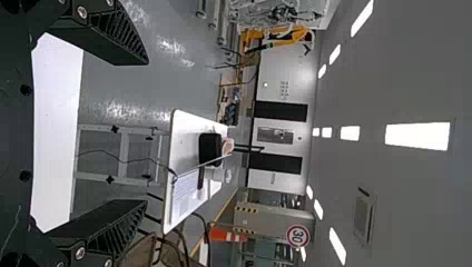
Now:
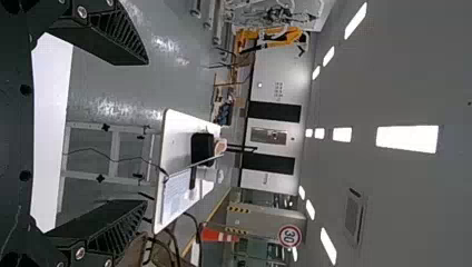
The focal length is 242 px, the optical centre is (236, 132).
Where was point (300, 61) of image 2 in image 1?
[305, 60]
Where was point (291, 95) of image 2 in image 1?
[296, 94]
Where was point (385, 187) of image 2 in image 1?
[395, 186]
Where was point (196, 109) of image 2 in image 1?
[202, 110]
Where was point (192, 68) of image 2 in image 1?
[197, 69]
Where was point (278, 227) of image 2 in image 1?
[286, 227]
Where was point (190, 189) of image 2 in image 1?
[199, 189]
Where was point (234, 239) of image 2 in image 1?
[242, 239]
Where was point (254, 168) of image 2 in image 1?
[261, 168]
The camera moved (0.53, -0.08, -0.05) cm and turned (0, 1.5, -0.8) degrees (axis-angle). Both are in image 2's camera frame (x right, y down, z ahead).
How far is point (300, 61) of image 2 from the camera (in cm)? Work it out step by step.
Match in image 1: (305, 60)
Lens distortion: small
Corrected for the turn = (305, 60) rotated by (0, -1.5, 0.8) degrees = (299, 61)
Shift in x = 299 - 300 = -1 px, too small to triangulate
Estimated depth ≈ 951.1 cm
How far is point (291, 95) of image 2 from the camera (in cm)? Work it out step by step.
Match in image 1: (296, 94)
Lens distortion: small
Corrected for the turn = (296, 94) rotated by (0, -1.5, 0.8) degrees = (290, 95)
Shift in x = 290 - 291 = -1 px, too small to triangulate
Estimated depth ≈ 961.1 cm
